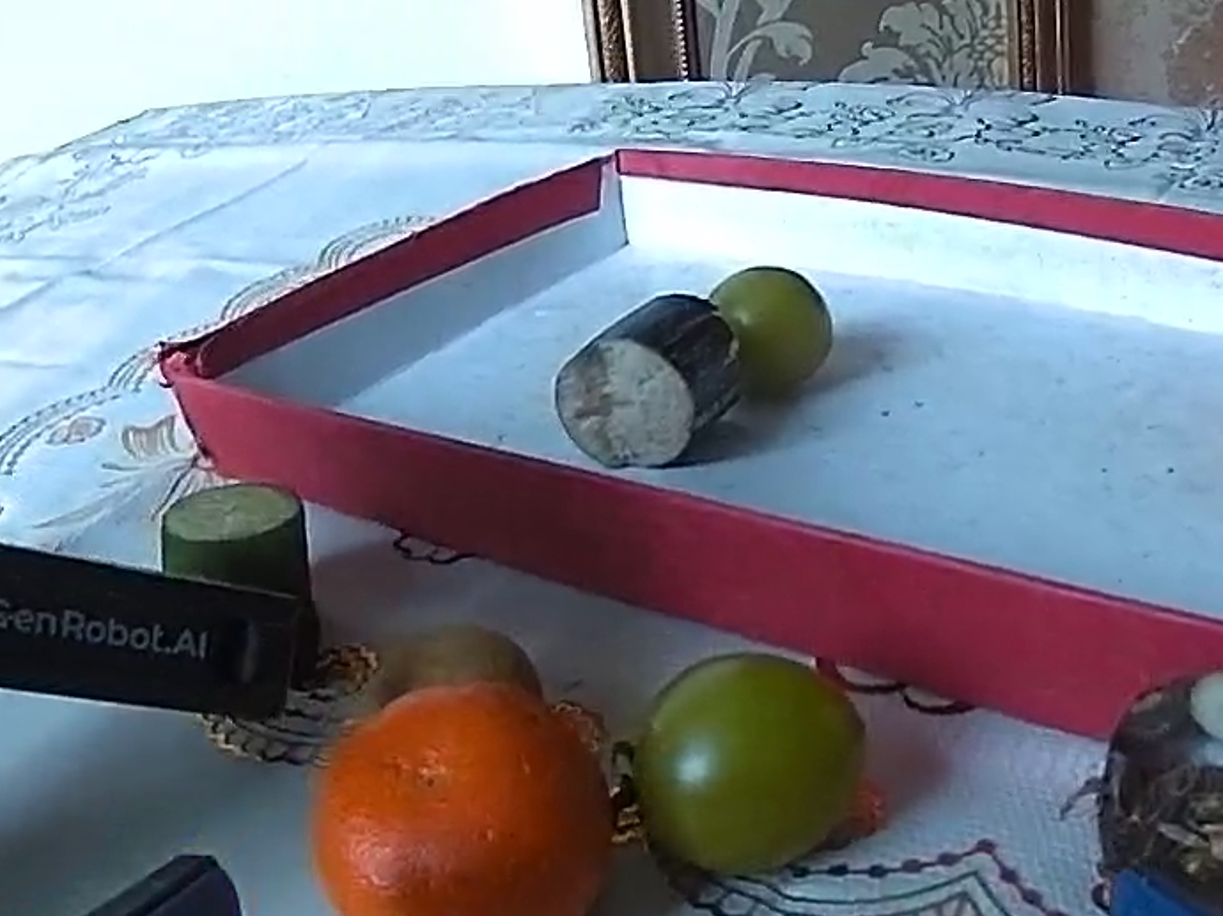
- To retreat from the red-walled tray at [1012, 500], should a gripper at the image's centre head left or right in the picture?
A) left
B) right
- A)
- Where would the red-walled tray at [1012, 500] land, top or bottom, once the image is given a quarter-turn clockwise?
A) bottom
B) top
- A)
